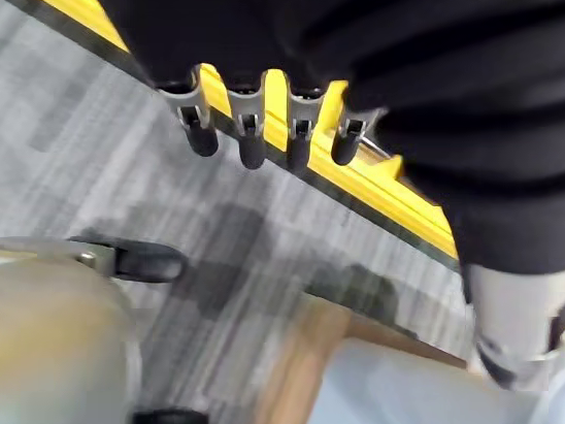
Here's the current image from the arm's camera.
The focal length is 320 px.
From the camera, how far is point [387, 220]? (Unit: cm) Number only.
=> 72.7
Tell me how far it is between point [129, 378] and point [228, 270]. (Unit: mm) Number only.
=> 391
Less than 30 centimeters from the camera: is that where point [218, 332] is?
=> no
